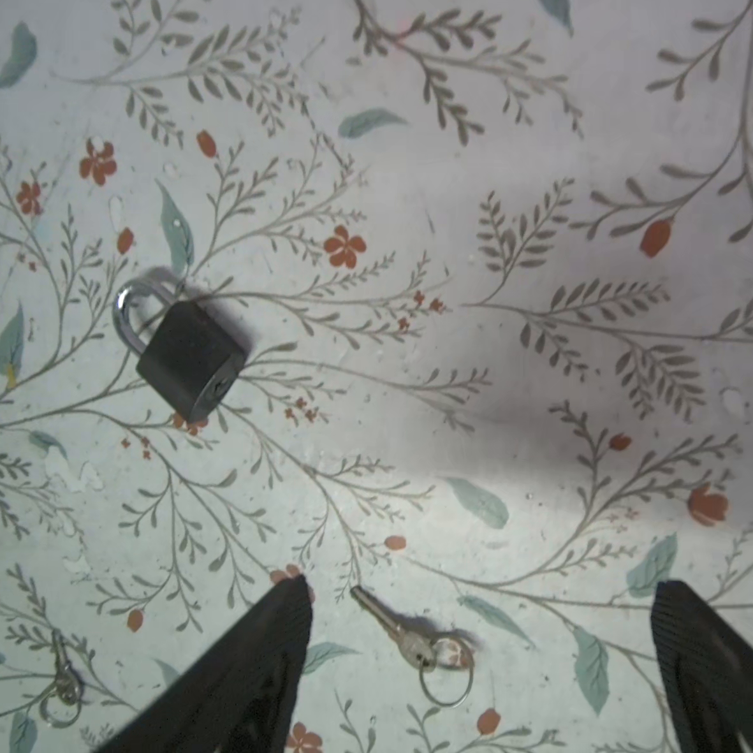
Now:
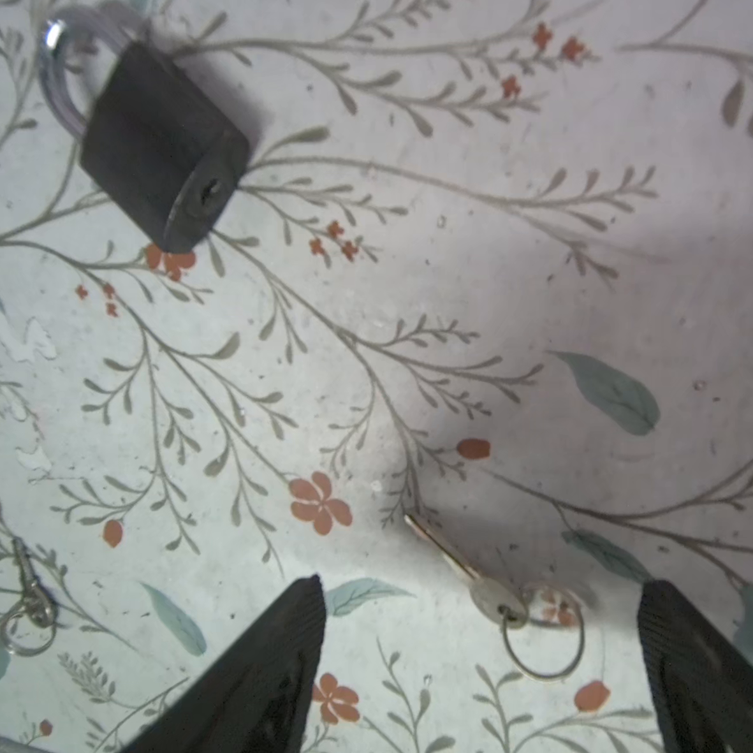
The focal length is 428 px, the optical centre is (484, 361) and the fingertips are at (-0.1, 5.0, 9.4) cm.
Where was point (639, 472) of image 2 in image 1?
[501, 553]
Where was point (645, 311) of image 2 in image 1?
[493, 451]
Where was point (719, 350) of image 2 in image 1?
[538, 473]
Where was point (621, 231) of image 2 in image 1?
[473, 404]
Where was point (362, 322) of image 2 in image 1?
[319, 461]
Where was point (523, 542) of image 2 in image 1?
[432, 607]
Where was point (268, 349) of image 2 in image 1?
[256, 479]
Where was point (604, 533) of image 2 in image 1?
[484, 597]
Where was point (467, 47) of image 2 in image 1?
[377, 301]
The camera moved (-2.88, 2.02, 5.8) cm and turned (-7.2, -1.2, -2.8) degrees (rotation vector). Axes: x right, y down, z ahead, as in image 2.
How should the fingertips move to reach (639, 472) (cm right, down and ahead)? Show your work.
In image 1: (501, 553)
Lens distortion: small
Without the rotation = (501, 553) rotated by (7.2, 1.2, 2.8) degrees = (501, 492)
Parallax in x = 501 − 639 = -138 px
Pixels from centre = 501 − 484 = 17 px
Depth = (focal length × move right − pixels from centre × move ahead) / parallax = (428 × (-2.88) − 17 × 5.8) / (-138) = (-1232.64 − 98.6) / (-138) = -1331.24 / (-138) = 9.6 cm
Right of the camera ≈ 3.5 cm
Down from the camera ≈ 2.3 cm
From the fingertips = (right, down, depth) − fingertips = (3.5, 2.3, 9.6) − (-0.1, 5.0, 9.4) = (3.6, -2.7, 0.2) cm
Would the fingertips close on that exact spot? no
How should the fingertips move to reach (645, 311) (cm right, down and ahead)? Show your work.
In image 1: (493, 451)
Lens distortion: small
Without the rotation = (493, 451) rotated by (7.2, 1.2, 2.8) degrees = (499, 397)
Parallax in x = 499 − 645 = -146 px
Pixels from centre = 499 − 484 = 15 px
Depth = (focal length × move right − pixels from centre × move ahead) / parallax = (428 × (-2.88) − 15 × 5.8) / (-146) = (-1232.64 − 87) / (-146) = -1319.64 / (-146) = 9.0 cm
Right of the camera = (x − centre x) × depth / focal length = (645 − 484) × 9.0 / 428 = 3.4 cm
Down from the camera = (y − centre y) × depth / focal length = (311 − 361) × 9.0 / 428 = -1.1 cm
From the fingertips = (right, down, depth) − fingertips = (3.4, -1.1, 9.0) − (-0.1, 5.0, 9.4) = (3.5, -6.1, -0.4) cm
Would the fingertips close on that exact spot? no
